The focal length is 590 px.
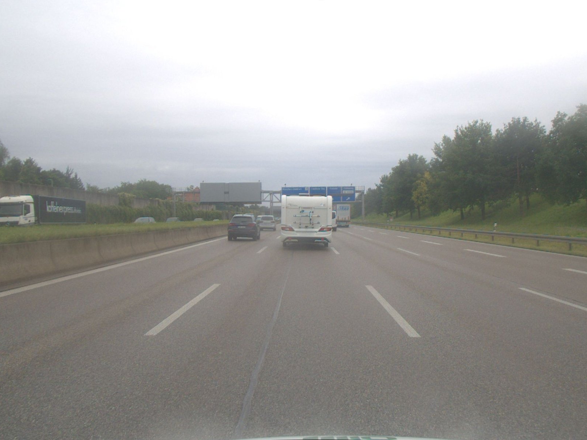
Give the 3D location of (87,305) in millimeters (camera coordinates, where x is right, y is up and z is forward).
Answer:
(-3519, -1408, 10322)

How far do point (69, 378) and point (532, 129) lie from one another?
251ft

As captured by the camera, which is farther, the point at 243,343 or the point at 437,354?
the point at 243,343

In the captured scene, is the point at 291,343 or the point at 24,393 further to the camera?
the point at 291,343

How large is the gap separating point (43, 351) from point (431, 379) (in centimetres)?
426

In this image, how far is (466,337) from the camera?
7691 millimetres

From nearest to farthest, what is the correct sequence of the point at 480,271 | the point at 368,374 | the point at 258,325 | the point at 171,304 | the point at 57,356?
the point at 368,374, the point at 57,356, the point at 258,325, the point at 171,304, the point at 480,271

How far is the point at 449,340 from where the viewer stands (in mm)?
7511

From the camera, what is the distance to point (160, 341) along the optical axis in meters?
7.41

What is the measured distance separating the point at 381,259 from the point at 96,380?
17454 mm

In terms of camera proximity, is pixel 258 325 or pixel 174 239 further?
pixel 174 239

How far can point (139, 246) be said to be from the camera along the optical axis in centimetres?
2332

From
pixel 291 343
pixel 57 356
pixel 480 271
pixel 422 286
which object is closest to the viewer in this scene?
pixel 57 356

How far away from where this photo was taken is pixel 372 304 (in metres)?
10.5

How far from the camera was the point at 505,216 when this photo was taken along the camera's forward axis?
7415 centimetres

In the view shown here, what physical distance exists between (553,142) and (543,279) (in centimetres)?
4264

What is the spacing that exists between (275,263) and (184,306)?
9444 millimetres

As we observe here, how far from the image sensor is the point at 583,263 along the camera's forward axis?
2106 centimetres

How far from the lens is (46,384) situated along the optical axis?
214 inches

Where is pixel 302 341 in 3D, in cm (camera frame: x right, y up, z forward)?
(11, -144, 739)

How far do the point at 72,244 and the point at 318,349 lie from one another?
1176cm

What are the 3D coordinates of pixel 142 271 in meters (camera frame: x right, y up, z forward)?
(-4.23, -1.37, 16.89)

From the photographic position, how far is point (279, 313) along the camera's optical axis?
9.66 metres
